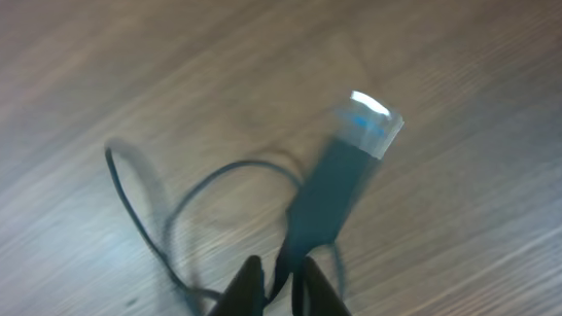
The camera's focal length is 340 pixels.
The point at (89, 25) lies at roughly 0.294m from the camera.
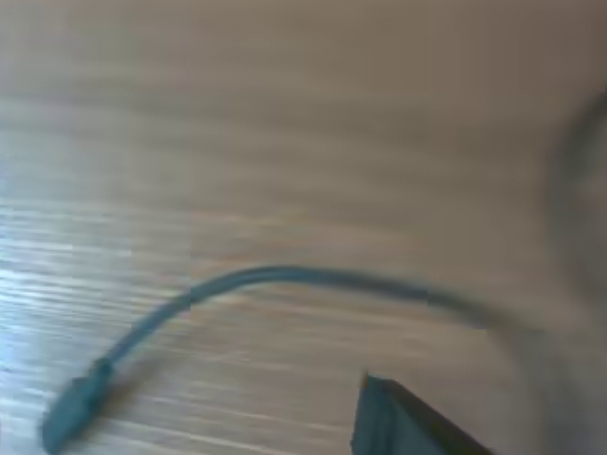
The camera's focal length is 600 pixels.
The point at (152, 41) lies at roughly 0.216m from the camera.
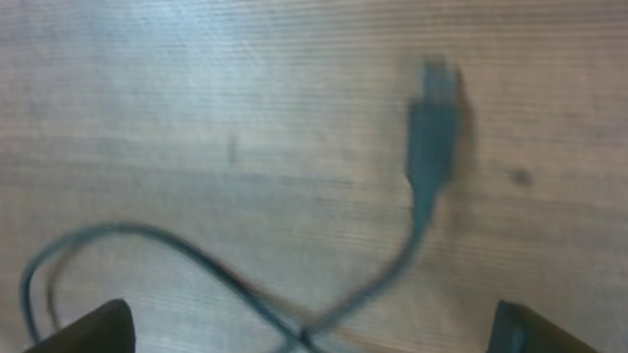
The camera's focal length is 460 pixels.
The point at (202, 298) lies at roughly 0.199m from the camera.
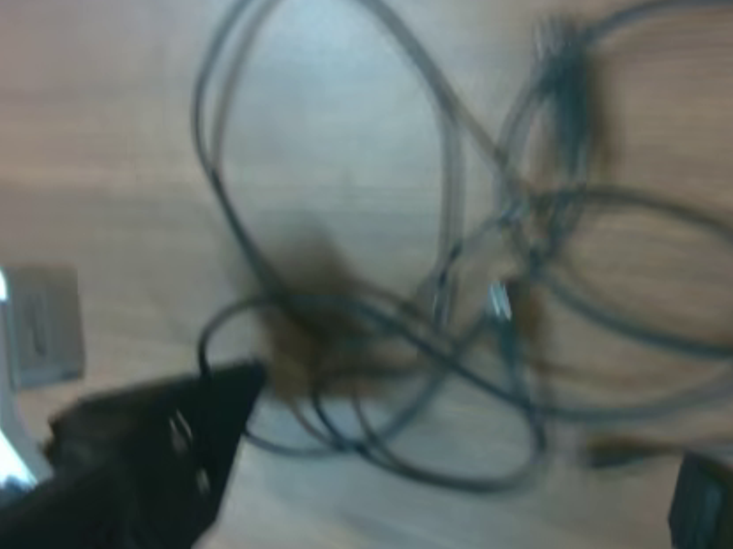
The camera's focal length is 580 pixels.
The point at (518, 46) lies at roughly 0.182m from the camera.
